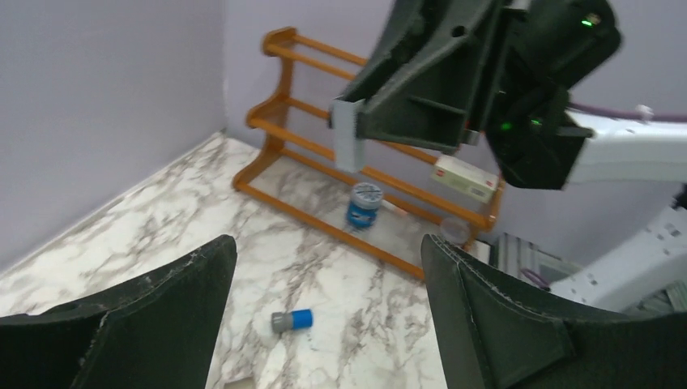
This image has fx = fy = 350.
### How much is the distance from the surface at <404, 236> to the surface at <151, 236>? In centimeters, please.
Somewhere around 48.8 cm.

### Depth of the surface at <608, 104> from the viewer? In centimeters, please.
That's 59.9 cm.

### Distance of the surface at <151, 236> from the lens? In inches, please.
Its depth is about 24.3 in.

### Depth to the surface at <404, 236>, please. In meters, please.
About 0.750 m.

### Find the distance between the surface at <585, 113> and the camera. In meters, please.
I'd estimate 0.318 m.

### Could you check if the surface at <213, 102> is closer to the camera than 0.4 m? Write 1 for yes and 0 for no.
0

